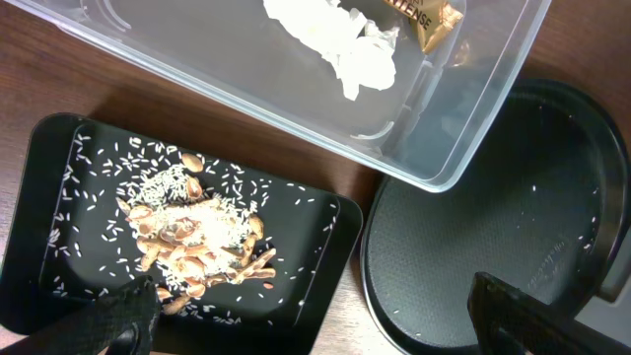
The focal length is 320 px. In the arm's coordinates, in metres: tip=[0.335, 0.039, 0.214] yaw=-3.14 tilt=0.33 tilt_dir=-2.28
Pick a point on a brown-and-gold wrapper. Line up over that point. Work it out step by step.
Brown-and-gold wrapper: pixel (435, 18)
Where the gripper would land: (264, 164)
Error right in the picture ≈ 0.149 m
Error up in the picture ≈ 0.134 m
Picture right, in the arm's axes = (cos(yaw), sin(yaw)) = (cos(-3.14), sin(-3.14)) = (-1.000, -0.002)
Picture up, in the arm's axes = (-sin(yaw), cos(yaw)) = (0.002, -1.000)
Move = error right × picture right + error up × picture up = 0.149 × (-1.000, -0.002) + 0.134 × (0.002, -1.000) = (-0.149, -0.134) m
Goal = tip + move = (0.335, 0.039) + (-0.149, -0.134) = (0.186, -0.095) m
Distance to move = √((-0.149)² + (-0.134)²) = 0.200 m
Lined up already (within 0.02 m)? 0.200 ≥ 0.02, so no
